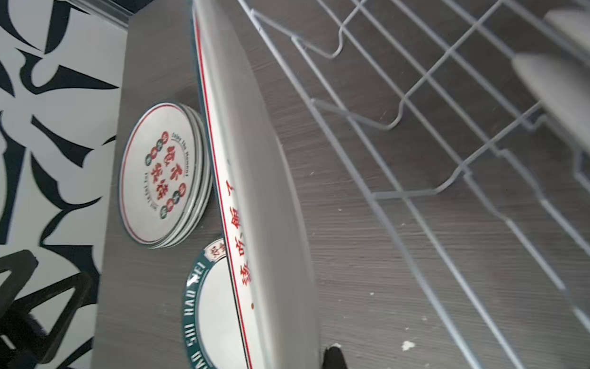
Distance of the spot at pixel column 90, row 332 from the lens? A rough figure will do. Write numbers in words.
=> Twenty-seven inches
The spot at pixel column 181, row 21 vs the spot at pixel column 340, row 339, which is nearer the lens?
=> The spot at pixel column 340, row 339
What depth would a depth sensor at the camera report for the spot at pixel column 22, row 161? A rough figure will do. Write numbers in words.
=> Twenty-four inches
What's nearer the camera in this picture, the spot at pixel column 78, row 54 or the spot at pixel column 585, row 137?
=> The spot at pixel column 585, row 137
